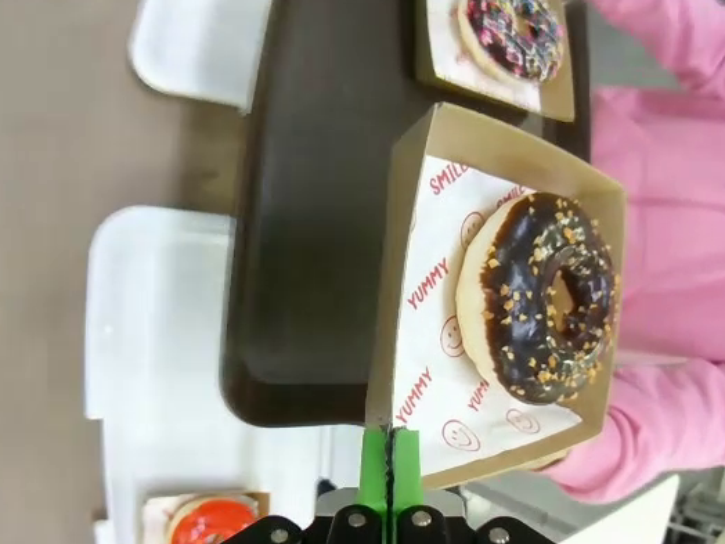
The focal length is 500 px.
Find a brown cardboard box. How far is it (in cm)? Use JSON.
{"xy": [454, 133], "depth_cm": 16.7}
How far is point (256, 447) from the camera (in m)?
0.486
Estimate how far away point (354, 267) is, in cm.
30.2
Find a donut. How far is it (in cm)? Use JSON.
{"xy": [527, 346], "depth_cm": 18.2}
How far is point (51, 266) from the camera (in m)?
0.359
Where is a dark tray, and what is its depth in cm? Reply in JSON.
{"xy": [341, 94], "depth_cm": 28.2}
